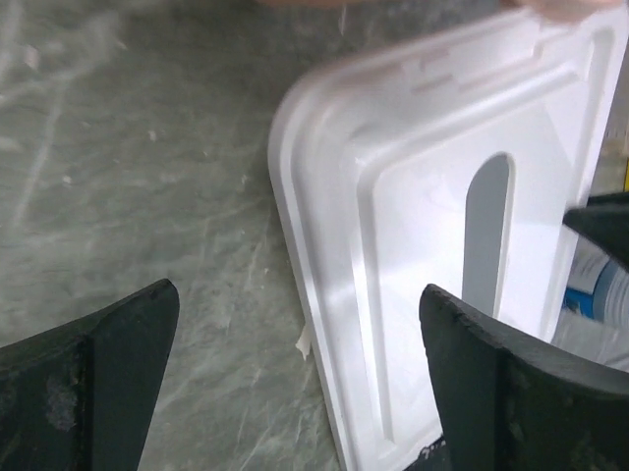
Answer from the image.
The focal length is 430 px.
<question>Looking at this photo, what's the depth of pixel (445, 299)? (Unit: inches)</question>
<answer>Roughly 4.8 inches from the viewpoint.</answer>
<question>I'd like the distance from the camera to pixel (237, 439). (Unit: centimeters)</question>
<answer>The camera is 24.1 centimeters from pixel (237, 439).</answer>
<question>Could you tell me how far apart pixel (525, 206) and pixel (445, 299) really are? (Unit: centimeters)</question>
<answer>Roughly 16.2 centimeters.</answer>
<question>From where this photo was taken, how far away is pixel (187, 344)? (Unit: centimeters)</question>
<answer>I'd estimate 21.0 centimeters.</answer>
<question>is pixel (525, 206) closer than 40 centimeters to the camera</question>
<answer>Yes.</answer>
